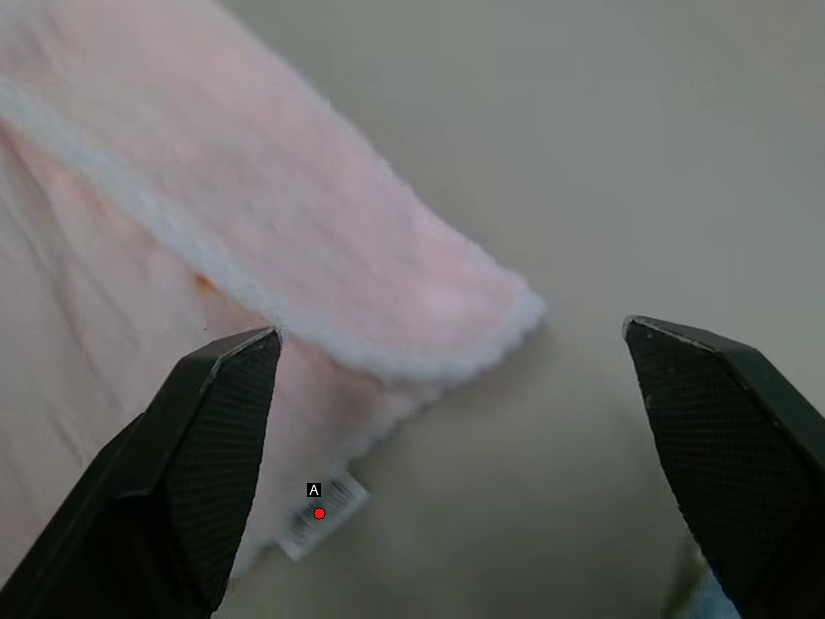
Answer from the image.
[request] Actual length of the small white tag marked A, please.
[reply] Around 0.9 inches, longest side.
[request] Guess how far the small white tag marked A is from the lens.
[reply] Maybe 4.8 inches.
